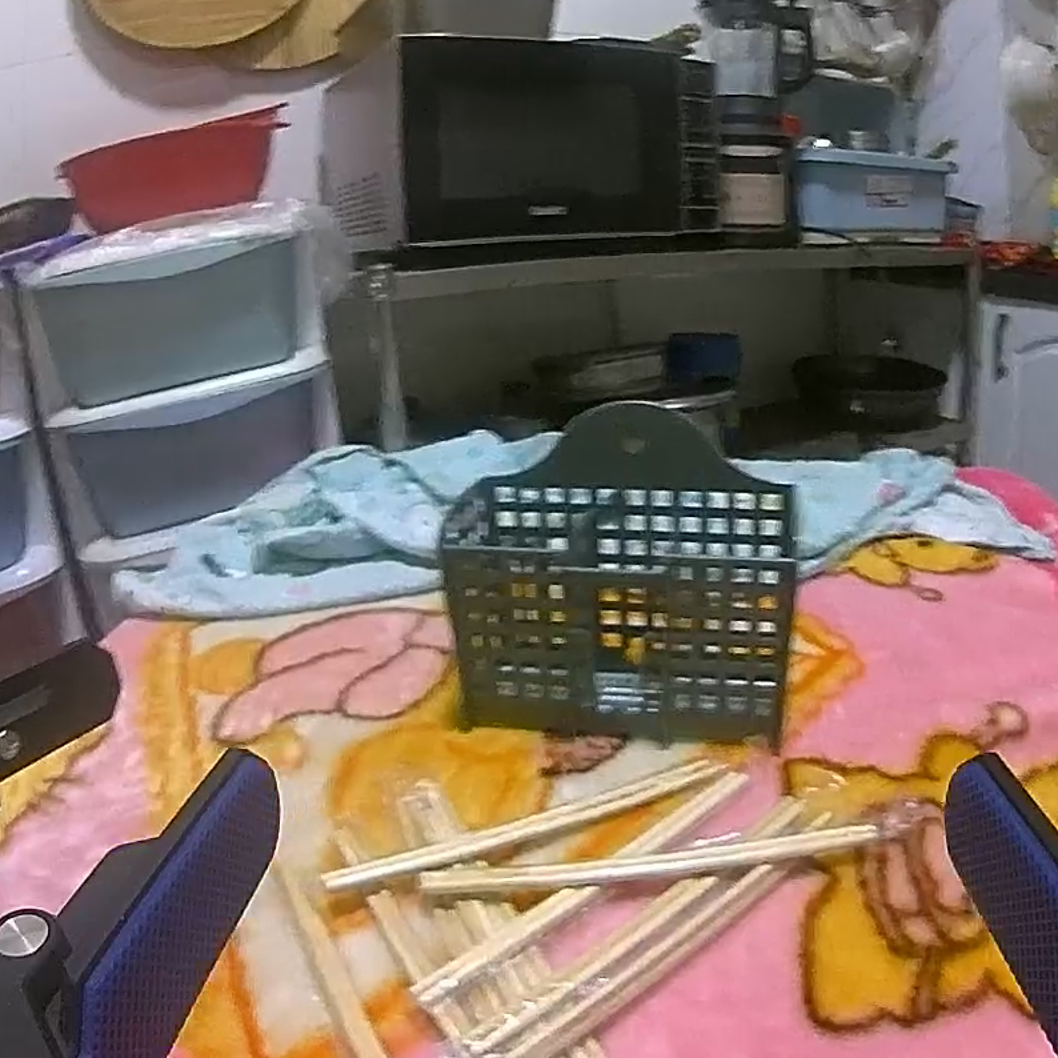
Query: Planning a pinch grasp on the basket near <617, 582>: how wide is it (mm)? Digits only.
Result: 173
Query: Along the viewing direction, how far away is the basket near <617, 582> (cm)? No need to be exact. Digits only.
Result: 39
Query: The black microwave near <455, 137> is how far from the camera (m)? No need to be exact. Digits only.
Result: 0.86
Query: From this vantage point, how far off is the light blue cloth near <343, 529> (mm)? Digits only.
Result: 625
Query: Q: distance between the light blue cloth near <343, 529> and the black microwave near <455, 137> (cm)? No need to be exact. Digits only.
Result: 51
